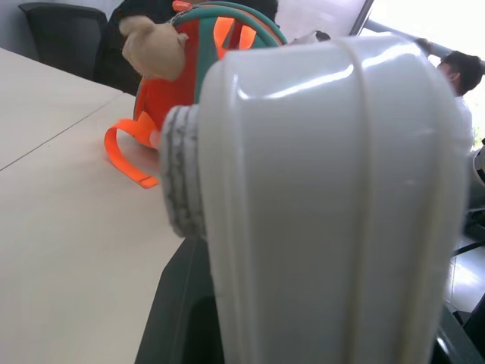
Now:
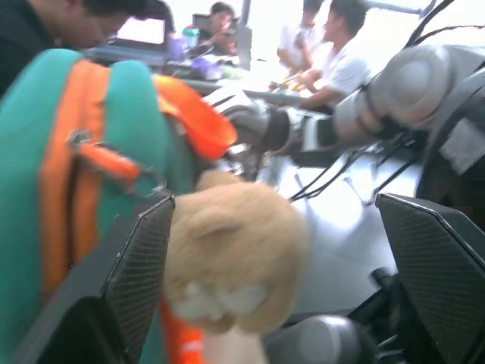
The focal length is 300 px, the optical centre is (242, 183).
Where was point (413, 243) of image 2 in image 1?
on the gripper
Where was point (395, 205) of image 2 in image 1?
on the gripper
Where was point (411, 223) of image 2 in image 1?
on the gripper
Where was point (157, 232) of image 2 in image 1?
on the gripper
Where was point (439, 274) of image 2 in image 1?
on the gripper
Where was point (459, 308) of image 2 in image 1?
on the gripper
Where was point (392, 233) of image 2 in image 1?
on the gripper
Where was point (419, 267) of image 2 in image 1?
on the gripper
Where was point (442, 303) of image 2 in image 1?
on the gripper
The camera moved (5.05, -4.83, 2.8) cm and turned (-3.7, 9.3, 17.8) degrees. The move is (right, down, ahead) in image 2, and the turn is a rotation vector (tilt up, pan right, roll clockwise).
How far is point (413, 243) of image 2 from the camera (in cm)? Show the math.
Match in image 1: it moves with the camera, so can't triangulate
Estimated depth ≈ 8.6 cm
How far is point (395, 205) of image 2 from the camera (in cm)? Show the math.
Match in image 1: it moves with the camera, so can't triangulate
Estimated depth ≈ 9.8 cm
